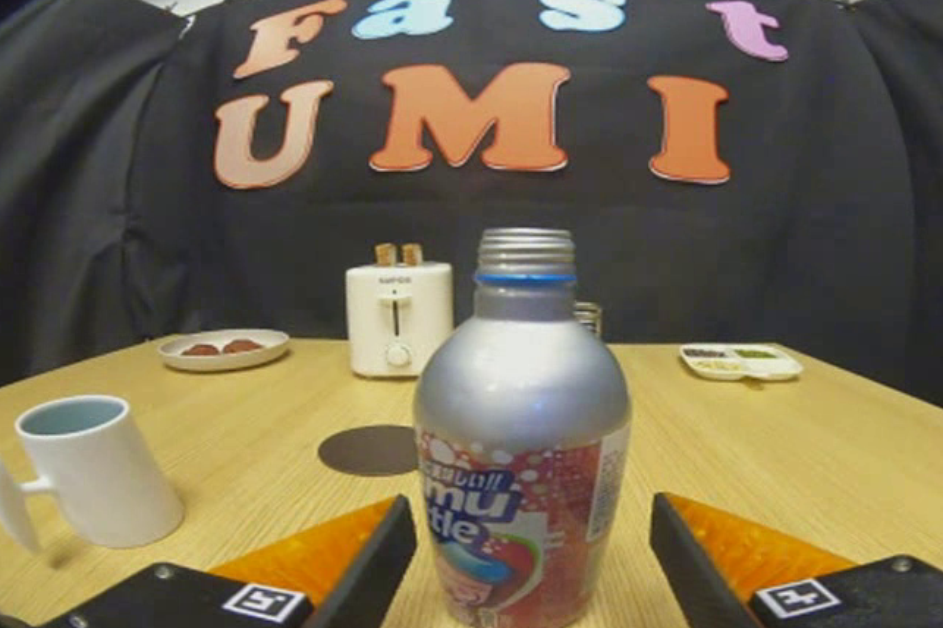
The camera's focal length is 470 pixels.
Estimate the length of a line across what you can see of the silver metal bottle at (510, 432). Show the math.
Real span: about 6.9 cm
Edge pixels: (415, 432), (628, 432)
Span in pixels = 628 - 415 = 213 px
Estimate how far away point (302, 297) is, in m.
0.868
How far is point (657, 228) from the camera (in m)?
0.821
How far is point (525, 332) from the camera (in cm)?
14.5
